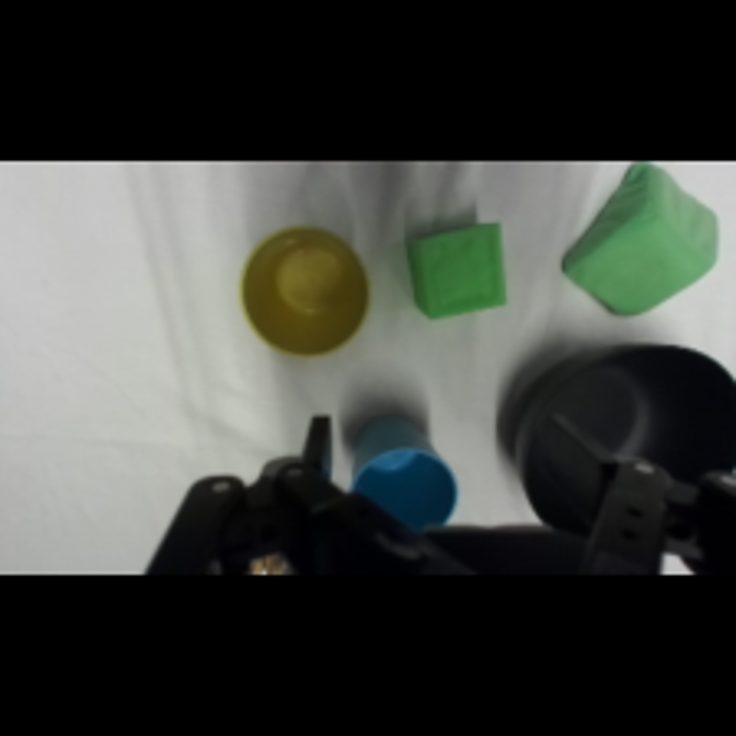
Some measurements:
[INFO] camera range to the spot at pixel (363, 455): 11.8 in
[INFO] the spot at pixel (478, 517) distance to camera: 15.3 in
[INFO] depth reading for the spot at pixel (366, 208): 11.8 in
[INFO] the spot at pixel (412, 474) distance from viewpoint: 14.0 in
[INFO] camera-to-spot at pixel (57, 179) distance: 11.1 in
